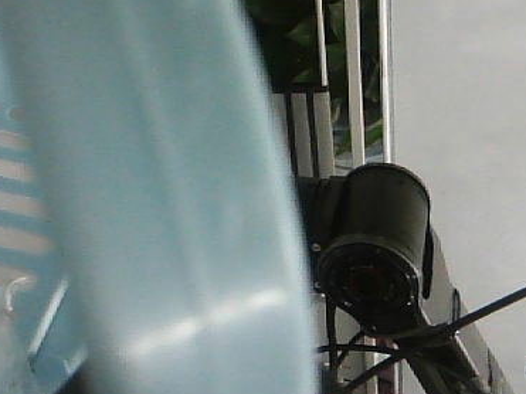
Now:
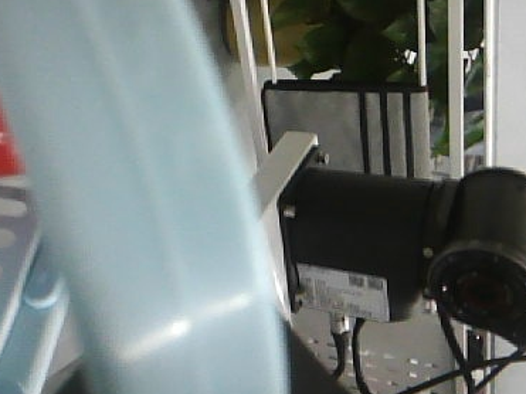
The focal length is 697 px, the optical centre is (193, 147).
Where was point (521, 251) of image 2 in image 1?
[401, 243]
